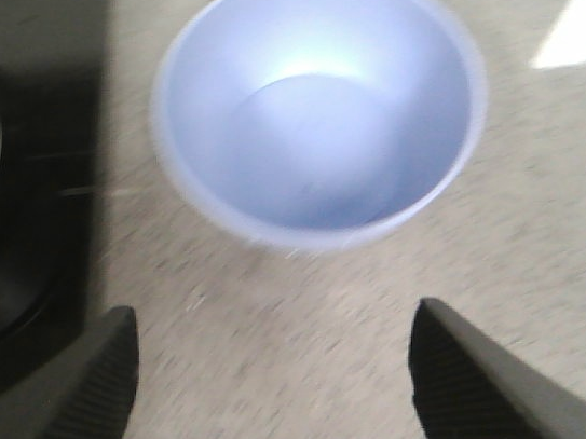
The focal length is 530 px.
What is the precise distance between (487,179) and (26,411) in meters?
0.28

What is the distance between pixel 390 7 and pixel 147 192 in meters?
0.17

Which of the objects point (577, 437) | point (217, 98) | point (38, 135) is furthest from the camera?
point (38, 135)

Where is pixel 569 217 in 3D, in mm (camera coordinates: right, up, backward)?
(152, 1, -298)

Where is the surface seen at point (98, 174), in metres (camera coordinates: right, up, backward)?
(-0.116, 0.027, -0.312)

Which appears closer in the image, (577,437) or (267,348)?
(577,437)

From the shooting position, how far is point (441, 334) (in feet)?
0.32

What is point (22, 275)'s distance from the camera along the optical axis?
0.929 feet

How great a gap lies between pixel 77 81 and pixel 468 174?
0.816ft

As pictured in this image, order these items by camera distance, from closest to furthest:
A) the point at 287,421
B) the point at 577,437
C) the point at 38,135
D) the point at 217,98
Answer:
the point at 577,437 < the point at 287,421 < the point at 217,98 < the point at 38,135

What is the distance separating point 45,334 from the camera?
271 millimetres

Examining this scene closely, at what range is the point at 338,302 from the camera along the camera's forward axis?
0.918 ft

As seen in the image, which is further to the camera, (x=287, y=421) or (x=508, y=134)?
(x=508, y=134)

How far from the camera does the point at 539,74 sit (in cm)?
33.5

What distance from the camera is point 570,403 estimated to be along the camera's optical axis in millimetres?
76

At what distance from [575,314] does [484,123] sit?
118 millimetres

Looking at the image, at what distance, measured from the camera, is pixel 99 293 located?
0.28m

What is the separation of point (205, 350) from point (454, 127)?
16.3 cm

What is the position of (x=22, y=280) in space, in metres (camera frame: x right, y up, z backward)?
(-0.145, -0.033, -0.282)

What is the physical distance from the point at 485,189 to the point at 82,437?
0.27m

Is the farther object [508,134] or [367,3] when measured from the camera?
[508,134]

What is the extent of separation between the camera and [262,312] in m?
0.28

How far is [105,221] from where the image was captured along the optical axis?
0.30 metres
